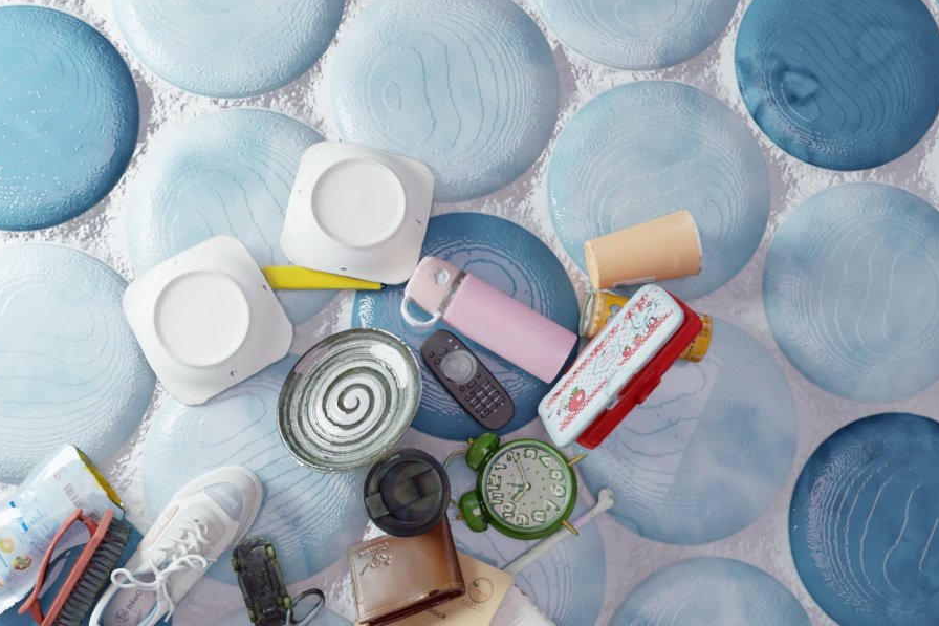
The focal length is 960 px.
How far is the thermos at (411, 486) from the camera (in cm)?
103.9
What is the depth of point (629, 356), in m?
1.007
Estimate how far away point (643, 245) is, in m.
1.083
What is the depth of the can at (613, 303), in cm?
111.9
